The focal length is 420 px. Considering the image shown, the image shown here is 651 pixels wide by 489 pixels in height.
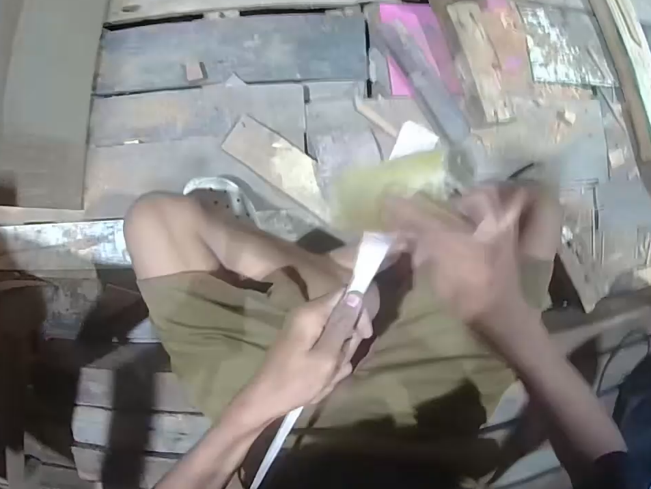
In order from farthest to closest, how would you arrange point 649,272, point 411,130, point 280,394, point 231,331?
point 649,272 > point 231,331 > point 411,130 > point 280,394

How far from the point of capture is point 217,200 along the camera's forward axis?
2.036 ft

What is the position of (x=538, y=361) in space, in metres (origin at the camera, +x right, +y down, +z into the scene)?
(0.192, 0.109, 0.334)

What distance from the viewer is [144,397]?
57.6 centimetres

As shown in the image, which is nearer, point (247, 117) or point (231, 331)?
point (231, 331)

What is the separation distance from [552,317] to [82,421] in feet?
2.79

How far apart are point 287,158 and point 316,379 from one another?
1.486ft

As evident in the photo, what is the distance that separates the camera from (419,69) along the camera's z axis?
0.69 meters

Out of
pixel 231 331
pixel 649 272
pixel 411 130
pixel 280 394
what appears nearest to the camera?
pixel 280 394

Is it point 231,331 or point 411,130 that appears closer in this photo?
point 411,130

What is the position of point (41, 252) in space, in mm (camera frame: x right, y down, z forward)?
(-519, 28, 648)

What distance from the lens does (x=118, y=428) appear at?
579 millimetres

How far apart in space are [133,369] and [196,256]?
9.63 inches

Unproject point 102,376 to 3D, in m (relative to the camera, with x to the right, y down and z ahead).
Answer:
(-0.341, 0.215, 0.567)

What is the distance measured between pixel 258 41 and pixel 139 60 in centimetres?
22.3

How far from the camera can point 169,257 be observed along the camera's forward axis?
470mm

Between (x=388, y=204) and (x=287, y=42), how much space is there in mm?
488

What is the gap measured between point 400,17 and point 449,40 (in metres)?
0.10

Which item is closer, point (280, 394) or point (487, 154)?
point (280, 394)

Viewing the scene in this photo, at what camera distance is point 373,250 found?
344 millimetres

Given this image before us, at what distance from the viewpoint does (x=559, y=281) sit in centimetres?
75.6

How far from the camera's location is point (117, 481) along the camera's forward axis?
0.58m

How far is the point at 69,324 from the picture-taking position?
2.179 feet
